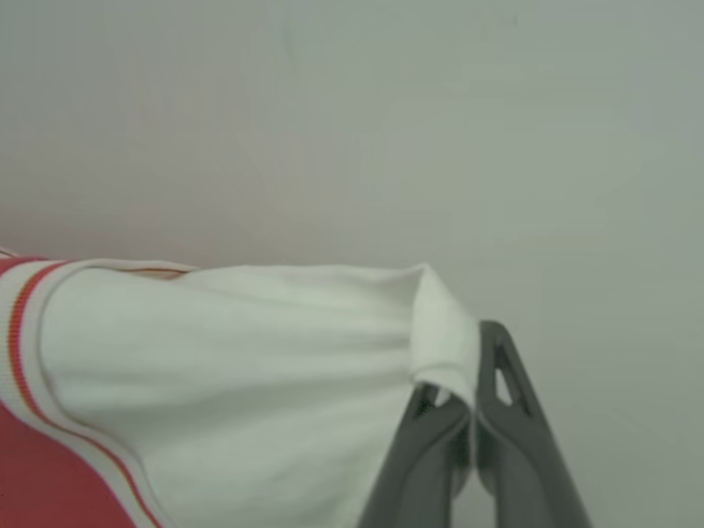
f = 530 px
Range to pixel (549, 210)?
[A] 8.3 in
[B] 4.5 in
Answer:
A
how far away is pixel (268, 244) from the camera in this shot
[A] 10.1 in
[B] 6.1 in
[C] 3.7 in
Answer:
A
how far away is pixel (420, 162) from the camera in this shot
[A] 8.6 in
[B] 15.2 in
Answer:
A
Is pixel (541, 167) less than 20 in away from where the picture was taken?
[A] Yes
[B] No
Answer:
A
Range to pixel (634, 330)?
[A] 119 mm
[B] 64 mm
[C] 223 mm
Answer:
C
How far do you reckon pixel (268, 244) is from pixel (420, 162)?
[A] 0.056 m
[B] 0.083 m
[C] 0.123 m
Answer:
B
